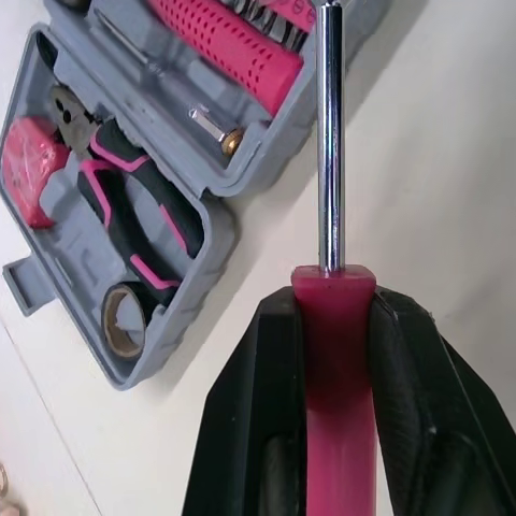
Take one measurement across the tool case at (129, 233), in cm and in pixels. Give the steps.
True span ≈ 18.4 cm
Edges: (97, 360), (180, 39)
Span in pixels = √((180 - 97)² + (360 - 39)²) = 332 px
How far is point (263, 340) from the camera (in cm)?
7.1
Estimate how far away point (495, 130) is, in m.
0.142
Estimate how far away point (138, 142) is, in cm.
21.7
